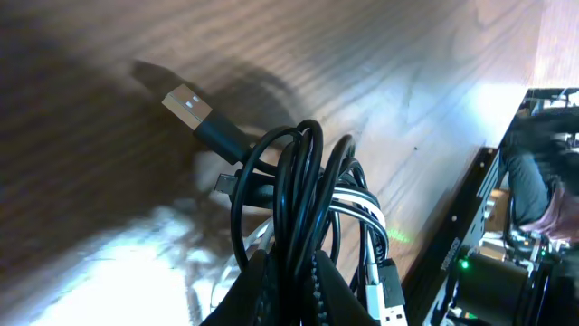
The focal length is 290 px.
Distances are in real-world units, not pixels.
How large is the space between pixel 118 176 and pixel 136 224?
0.059ft

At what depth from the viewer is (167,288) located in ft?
0.367

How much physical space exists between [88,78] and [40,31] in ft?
0.046

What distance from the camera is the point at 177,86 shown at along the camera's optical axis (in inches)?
3.95

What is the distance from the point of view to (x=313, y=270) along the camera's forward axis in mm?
81

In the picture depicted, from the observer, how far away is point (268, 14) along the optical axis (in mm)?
121

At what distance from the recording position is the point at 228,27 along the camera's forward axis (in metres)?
0.110

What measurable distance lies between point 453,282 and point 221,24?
1.054 ft

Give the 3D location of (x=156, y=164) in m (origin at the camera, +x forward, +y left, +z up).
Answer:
(0.100, 0.046, 0.000)

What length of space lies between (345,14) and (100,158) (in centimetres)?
13.4

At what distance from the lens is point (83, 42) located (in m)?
0.080

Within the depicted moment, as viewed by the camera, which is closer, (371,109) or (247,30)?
(247,30)

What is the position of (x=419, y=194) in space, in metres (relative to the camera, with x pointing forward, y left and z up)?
(0.283, -0.123, -0.030)

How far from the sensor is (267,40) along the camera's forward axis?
124 mm

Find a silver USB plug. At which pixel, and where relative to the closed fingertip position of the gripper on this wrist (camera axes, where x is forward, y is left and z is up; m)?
(186, 104), offset (0.000, 0.033, 0.053)

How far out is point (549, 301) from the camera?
0.802 ft

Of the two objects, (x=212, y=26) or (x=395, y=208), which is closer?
(x=212, y=26)

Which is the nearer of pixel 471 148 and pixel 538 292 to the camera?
pixel 538 292
